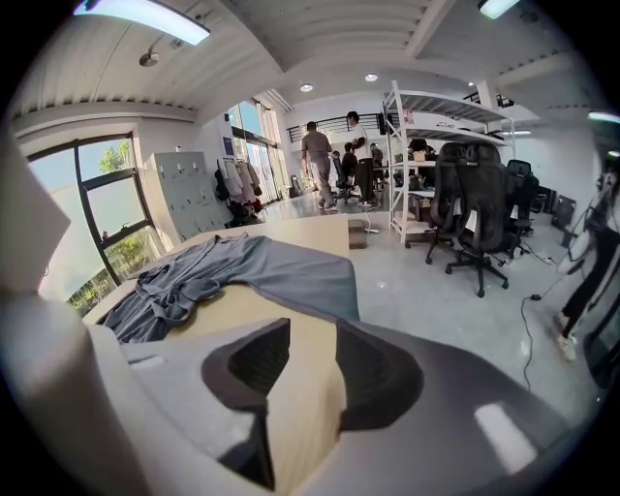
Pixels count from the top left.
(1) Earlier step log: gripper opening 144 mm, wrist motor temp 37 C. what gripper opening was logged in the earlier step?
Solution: The logged gripper opening was 144 mm.
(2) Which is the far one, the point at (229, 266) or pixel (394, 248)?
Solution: I think pixel (394, 248).
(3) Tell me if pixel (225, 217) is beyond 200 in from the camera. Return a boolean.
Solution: false
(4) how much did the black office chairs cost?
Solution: Can't tell from the photo.
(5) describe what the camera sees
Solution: A fisheye view past a gripper shows a grey garment on a light wooden table in a bright workspace with black office chairs, white shelving, lockers and people in the background.
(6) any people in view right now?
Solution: Yes, several people.
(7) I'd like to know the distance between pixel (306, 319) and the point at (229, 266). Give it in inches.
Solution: roughly 9.9 in
